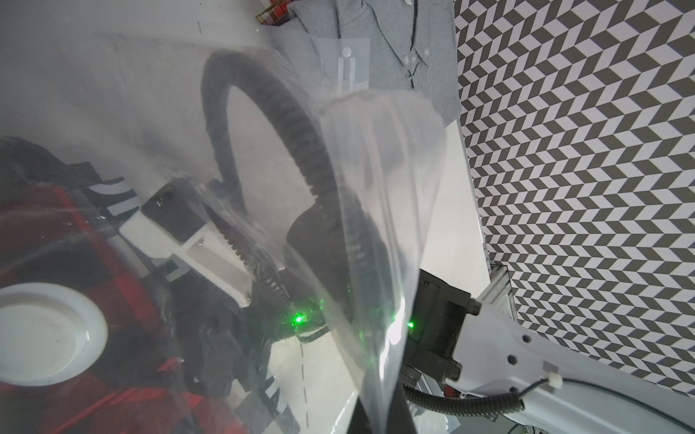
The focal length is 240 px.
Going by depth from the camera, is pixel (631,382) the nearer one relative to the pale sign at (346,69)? Yes
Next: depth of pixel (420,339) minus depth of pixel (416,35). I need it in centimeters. -22.6 cm
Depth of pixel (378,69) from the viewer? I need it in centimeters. 33.6 cm
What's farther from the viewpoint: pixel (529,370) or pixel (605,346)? Pixel (605,346)
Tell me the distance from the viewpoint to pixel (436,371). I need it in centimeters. 16.2 cm
